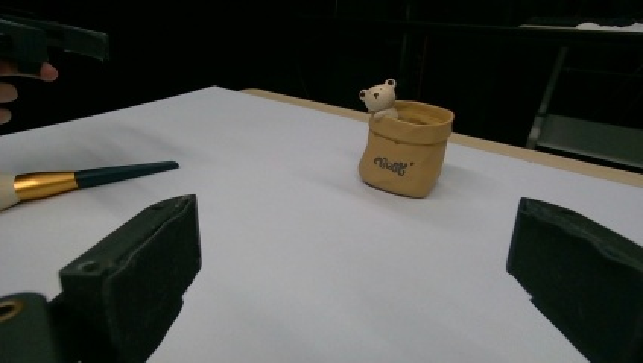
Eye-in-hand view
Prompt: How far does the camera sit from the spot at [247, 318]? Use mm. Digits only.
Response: 206

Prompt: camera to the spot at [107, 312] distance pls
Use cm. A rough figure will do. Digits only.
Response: 5

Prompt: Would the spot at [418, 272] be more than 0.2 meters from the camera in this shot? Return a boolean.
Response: True

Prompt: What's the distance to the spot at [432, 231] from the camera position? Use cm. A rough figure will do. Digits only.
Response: 28

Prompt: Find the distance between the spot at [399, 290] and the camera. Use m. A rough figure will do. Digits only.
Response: 0.22

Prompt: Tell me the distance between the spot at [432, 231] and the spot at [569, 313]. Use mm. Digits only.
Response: 213

